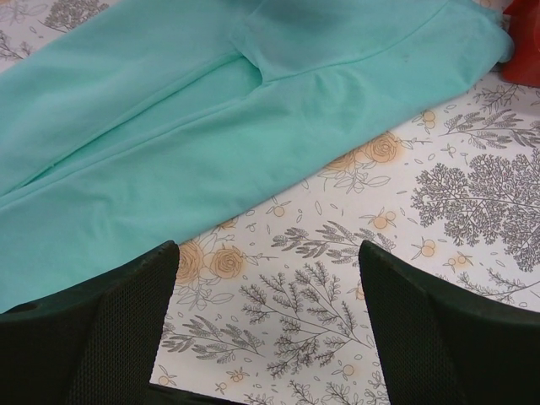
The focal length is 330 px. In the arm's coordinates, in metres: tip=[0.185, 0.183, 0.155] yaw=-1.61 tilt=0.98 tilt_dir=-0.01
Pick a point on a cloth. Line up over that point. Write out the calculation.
Cloth: pixel (170, 114)
Going straight down, the gripper lands at: (278, 245)
Error right in the image ≈ -0.100 m
Error up in the image ≈ 0.120 m
Image right, in the arm's axes = (cos(yaw), sin(yaw)) = (cos(-1.61), sin(-1.61)) = (-0.039, -0.999)
Image up, in the arm's axes = (-sin(yaw), cos(yaw)) = (0.999, -0.039)
Move = error right * image right + error up * image up = -0.100 * (-0.039, -0.999) + 0.120 * (0.999, -0.039) = (0.124, 0.095) m
New position = tip + move = (0.185, 0.183) + (0.124, 0.095) = (0.309, 0.278) m
Length of the move = sqrt(0.124^2 + 0.095^2) = 0.156 m
Lined up before moving (within 0.02 m)? 0.156 >= 0.02, so no
